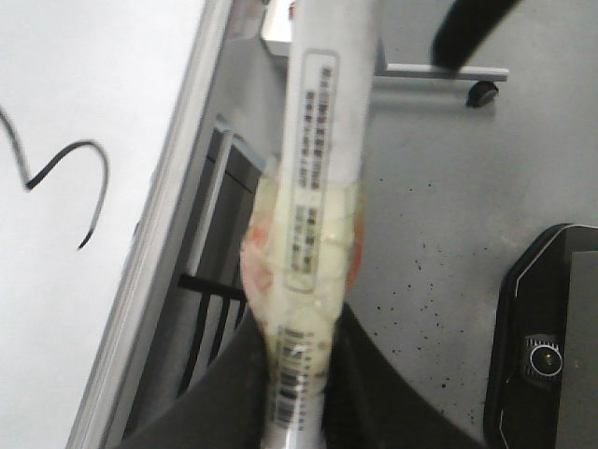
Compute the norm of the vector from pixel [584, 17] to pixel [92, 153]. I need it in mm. 1250
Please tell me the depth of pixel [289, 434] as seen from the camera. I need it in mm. 92
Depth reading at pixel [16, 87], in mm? 237
